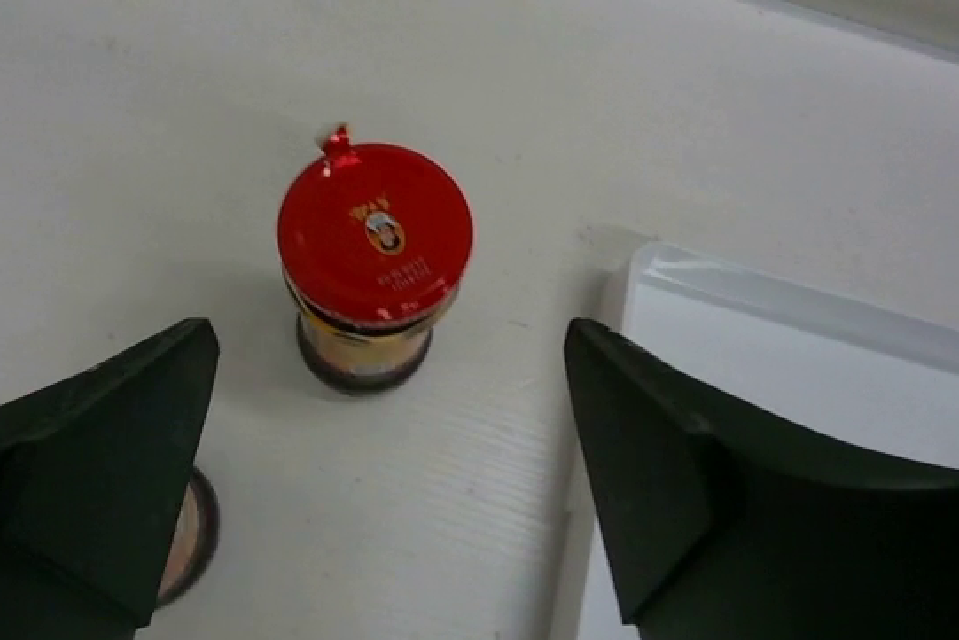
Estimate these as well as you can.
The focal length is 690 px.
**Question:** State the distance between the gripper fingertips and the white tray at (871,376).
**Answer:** 341 mm.

